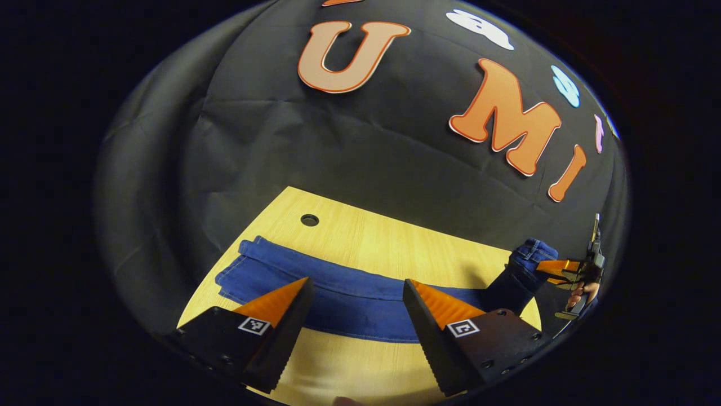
the wooden table located at <394, 242> camera distance	55.7 cm
the surface at <349, 319> camera distance	29.0 cm
the surface at <455, 246> camera distance	63.3 cm
the surface at <443, 235> camera distance	67.0 cm
the surface at <485, 94> camera distance	27.4 cm
the surface at <476, 151> camera distance	40.0 cm
the surface at <421, 264> z-depth	50.0 cm
viewer distance to the surface at <477, 294>	42.1 cm
